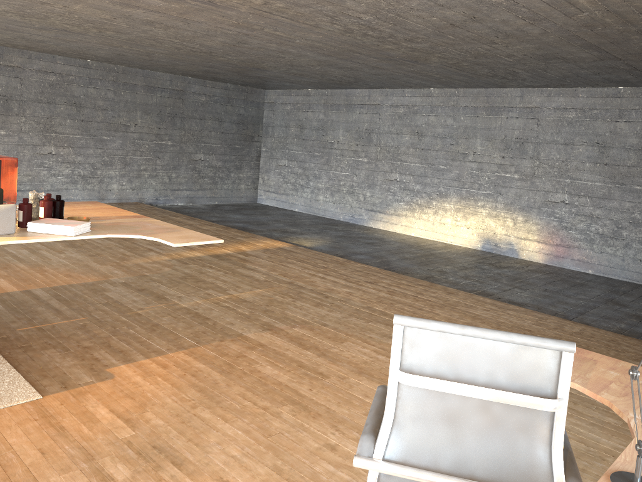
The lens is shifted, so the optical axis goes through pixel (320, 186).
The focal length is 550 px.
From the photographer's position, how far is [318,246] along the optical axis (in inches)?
317

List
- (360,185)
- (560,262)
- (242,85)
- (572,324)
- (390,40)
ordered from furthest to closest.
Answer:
1. (242,85)
2. (360,185)
3. (560,262)
4. (390,40)
5. (572,324)

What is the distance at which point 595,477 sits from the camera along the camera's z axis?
2569mm

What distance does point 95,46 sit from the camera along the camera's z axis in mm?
7789

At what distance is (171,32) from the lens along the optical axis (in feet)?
20.4

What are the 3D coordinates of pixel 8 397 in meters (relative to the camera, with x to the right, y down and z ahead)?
(-1.60, 1.08, 2.84)

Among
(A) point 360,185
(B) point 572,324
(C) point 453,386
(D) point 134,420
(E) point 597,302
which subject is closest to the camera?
(C) point 453,386

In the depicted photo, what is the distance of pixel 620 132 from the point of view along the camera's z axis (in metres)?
7.52

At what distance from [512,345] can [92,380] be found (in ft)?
8.47

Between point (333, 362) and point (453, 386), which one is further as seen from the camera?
point (333, 362)

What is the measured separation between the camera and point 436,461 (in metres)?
1.42

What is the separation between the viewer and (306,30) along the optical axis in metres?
5.43

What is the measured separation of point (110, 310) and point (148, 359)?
3.35 ft

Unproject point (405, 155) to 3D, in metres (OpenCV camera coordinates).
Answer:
(1.52, -0.56, 9.96)

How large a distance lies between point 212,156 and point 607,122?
7505 millimetres

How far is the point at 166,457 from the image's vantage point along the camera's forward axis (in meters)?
2.44

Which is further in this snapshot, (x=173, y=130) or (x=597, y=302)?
(x=173, y=130)

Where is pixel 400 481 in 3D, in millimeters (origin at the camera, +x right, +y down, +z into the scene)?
(204, 755, 1422)

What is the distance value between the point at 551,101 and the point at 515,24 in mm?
4103

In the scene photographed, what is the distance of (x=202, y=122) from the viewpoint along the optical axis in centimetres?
1149

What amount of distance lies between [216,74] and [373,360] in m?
7.54

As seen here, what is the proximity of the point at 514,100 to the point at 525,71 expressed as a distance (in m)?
1.81

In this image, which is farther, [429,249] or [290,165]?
[290,165]
